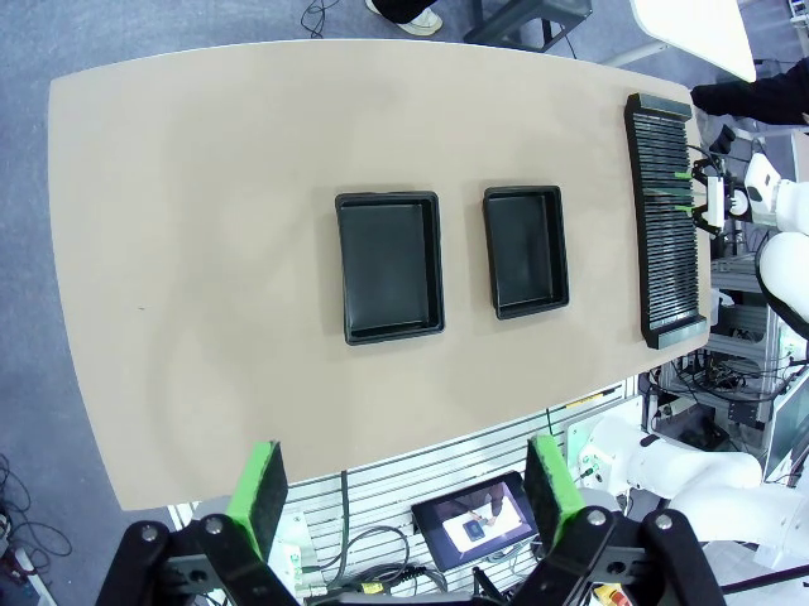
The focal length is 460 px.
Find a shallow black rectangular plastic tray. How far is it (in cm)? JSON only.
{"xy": [388, 230], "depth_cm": 60.1}
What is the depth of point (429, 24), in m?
1.42
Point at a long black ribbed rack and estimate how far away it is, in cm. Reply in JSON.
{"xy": [655, 120], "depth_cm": 73.3}
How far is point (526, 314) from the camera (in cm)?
65.9
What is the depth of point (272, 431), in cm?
58.0
